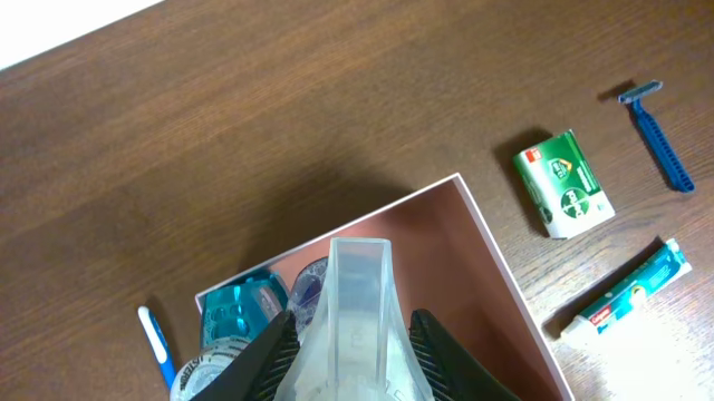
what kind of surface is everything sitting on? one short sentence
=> it's all on a brown surface with a wood grain look.
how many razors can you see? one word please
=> one
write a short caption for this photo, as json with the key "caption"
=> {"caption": "a gripper over an open box with toiletries in and around it"}
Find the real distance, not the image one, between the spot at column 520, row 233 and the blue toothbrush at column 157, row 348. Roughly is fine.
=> around 33 centimeters
